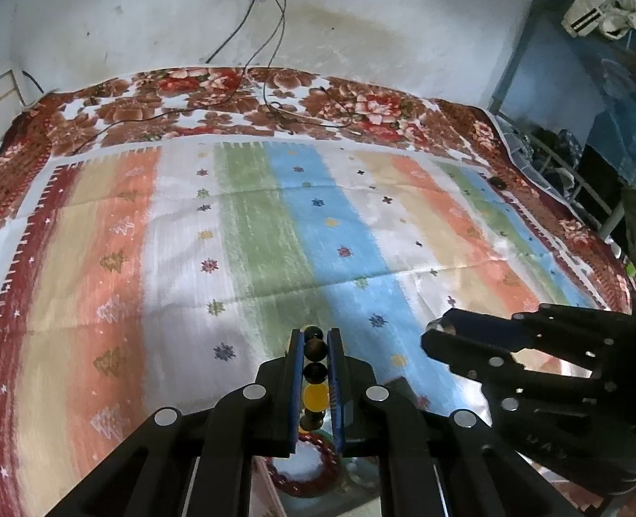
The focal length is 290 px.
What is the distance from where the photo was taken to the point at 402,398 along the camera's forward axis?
73 mm

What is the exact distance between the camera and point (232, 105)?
0.709m

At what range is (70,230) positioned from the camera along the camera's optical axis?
12.52 inches

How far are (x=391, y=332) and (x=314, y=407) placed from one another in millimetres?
250

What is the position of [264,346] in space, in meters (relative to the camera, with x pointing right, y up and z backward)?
(-0.058, -0.095, -0.294)

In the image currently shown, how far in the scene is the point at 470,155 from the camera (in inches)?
37.76

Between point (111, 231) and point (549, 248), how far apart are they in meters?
1.036

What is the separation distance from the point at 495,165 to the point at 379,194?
2.552ft

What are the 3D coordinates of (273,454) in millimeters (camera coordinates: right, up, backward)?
(-12, -53, -64)

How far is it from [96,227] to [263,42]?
0.837 meters

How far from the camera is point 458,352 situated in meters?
0.127

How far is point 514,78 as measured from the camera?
3.263ft

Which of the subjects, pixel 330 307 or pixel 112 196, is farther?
pixel 112 196

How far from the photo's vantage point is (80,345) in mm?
224

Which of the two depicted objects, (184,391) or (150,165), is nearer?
(184,391)

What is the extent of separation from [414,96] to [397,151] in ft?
1.508

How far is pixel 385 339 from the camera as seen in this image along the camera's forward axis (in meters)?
0.334

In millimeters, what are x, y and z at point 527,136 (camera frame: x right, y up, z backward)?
(1146, 681, -1148)

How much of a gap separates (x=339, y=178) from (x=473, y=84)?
1.115 metres

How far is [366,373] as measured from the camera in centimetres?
8.9

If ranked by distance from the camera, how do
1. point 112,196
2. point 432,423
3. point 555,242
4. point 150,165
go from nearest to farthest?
1. point 432,423
2. point 112,196
3. point 150,165
4. point 555,242

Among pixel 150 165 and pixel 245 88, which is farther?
pixel 245 88

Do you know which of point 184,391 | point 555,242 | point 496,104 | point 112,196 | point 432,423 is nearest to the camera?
point 432,423
